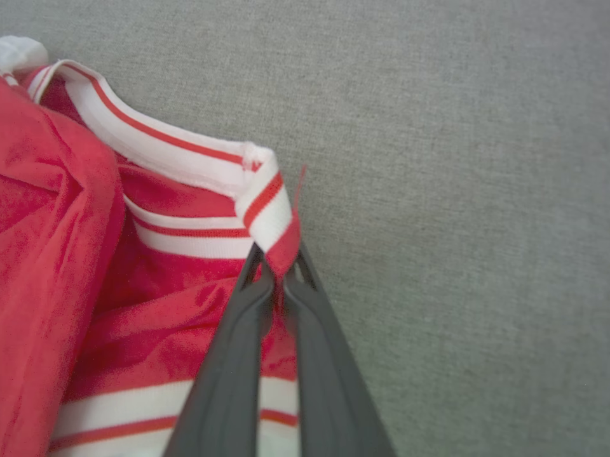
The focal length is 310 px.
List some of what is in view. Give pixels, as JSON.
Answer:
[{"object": "striped collar band", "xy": [169, 146]}]

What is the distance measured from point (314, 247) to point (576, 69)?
6.73 inches

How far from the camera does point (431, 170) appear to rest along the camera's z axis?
150 millimetres

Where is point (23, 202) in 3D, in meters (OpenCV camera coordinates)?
(-0.120, -0.011, 0.119)

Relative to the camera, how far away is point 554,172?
152 millimetres

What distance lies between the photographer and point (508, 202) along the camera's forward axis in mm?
147

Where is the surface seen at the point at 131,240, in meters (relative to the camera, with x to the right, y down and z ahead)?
(-0.076, 0.005, 0.128)

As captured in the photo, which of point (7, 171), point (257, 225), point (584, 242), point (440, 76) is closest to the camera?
point (257, 225)

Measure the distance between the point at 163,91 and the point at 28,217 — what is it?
90 mm

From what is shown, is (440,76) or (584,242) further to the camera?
(440,76)

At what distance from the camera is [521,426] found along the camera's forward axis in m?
0.127

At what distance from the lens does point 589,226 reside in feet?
0.479

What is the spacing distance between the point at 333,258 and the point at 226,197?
0.175 feet

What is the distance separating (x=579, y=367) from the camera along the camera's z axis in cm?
13.2

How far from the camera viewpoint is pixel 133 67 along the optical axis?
0.163 meters

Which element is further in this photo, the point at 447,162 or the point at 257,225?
the point at 447,162

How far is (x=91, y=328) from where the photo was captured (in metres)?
0.111

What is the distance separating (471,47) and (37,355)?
0.236 metres
